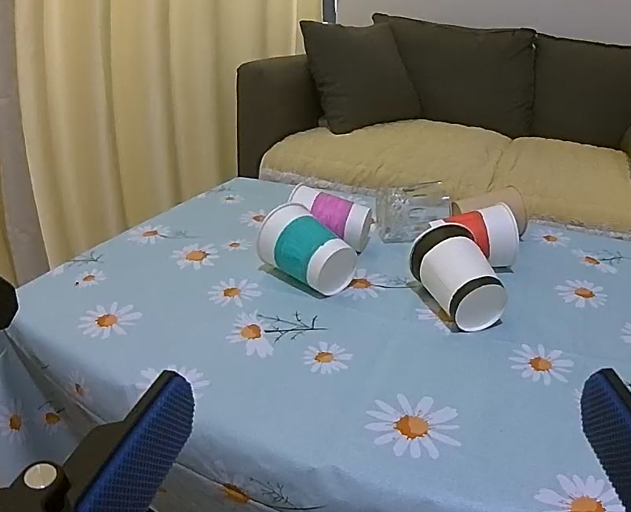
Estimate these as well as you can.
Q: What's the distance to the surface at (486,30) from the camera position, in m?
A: 1.317
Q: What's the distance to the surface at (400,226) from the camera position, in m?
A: 0.582
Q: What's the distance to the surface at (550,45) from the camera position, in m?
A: 1.227
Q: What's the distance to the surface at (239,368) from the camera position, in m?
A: 0.379
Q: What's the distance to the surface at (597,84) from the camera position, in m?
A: 1.145
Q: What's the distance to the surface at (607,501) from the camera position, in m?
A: 0.229
